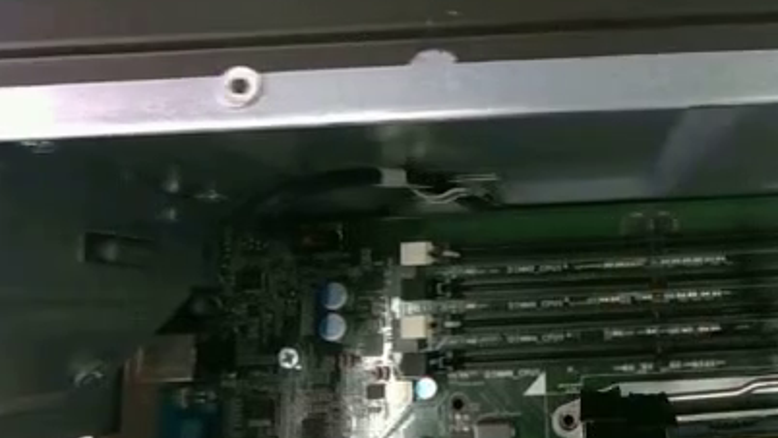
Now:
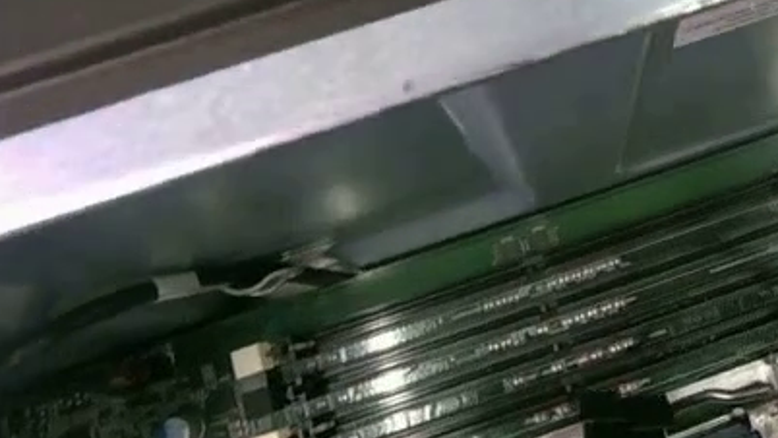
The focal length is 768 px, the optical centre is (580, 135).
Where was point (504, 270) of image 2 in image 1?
[628, 239]
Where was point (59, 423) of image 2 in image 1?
[238, 260]
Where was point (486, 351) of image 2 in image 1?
[597, 301]
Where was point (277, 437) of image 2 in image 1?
[424, 320]
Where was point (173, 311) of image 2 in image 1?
[374, 197]
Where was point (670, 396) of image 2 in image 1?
[740, 380]
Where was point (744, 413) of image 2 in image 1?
out of view
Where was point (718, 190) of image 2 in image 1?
out of view
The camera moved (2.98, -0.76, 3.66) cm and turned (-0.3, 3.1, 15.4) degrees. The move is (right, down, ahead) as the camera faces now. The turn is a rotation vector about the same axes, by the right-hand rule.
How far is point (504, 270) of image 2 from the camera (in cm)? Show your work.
Match in image 1: (628, 239)
Lens distortion: small
With the camera's turn undone = (628, 239) rotated by (0.3, -3.1, -15.4) degrees = (612, 224)
Shift in x = 612 - 504 = 108 px
Pixels from centre = 612 - 580 = 32 px
Depth = (focal length · move right - pixels from centre · move ahead) / shift = (768 · 2.98 - 32 · 3.66) / 108 = (2288.64 - 117.12) / 108 = 2171.52 / 108 = 20.1 cm
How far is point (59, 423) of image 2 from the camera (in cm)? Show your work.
Match in image 1: (238, 260)
Lens distortion: too large to triangulate
Depth ≈ 19.4 cm
